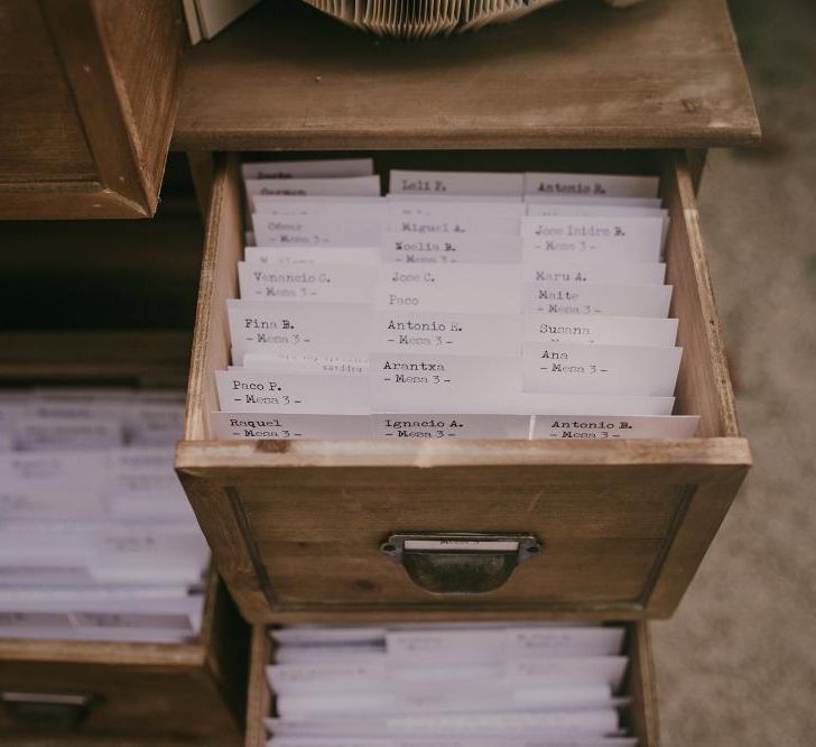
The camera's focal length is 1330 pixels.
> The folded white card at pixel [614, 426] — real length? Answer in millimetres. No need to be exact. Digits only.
86
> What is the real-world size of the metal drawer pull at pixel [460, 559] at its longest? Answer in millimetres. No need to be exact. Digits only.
84
